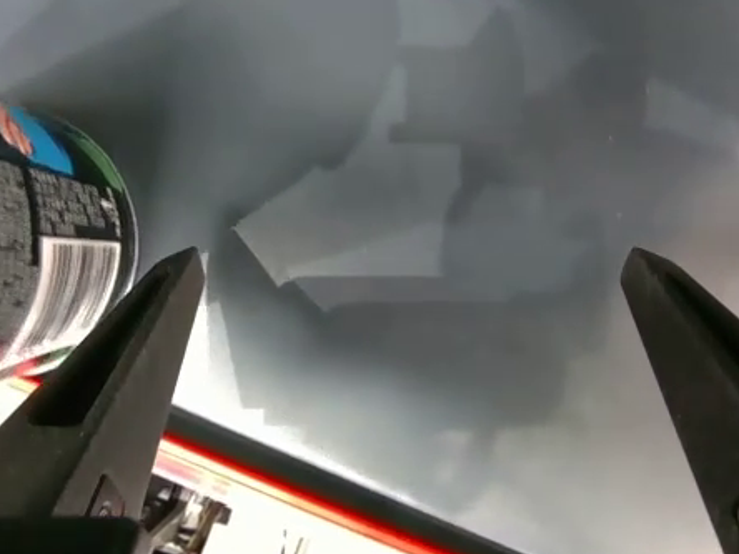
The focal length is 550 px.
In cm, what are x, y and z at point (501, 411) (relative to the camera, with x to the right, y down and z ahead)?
(3.7, 3.7, 15.2)

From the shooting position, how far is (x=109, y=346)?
92mm

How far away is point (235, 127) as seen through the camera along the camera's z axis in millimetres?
147

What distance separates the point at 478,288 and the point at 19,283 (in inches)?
4.21

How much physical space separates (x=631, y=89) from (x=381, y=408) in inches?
4.45

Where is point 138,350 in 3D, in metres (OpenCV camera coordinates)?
(-0.038, 0.012, 0.092)

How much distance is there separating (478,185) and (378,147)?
0.029 meters

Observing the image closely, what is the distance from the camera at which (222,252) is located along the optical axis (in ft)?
0.480

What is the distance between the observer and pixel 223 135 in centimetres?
14.6

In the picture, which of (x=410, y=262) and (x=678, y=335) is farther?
(x=410, y=262)

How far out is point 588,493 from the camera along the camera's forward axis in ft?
0.504

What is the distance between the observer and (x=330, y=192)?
0.149 m

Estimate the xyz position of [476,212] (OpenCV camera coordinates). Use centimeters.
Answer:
(3.0, -1.8, 15.2)

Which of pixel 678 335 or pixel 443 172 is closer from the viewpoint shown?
pixel 678 335

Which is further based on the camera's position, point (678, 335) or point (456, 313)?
point (456, 313)

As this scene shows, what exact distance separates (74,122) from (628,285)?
0.478 feet

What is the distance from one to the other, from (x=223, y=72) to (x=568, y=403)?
13.0cm

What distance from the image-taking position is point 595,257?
15.4cm

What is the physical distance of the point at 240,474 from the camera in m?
0.148

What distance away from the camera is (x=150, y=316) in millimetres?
100

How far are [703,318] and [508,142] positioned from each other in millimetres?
72
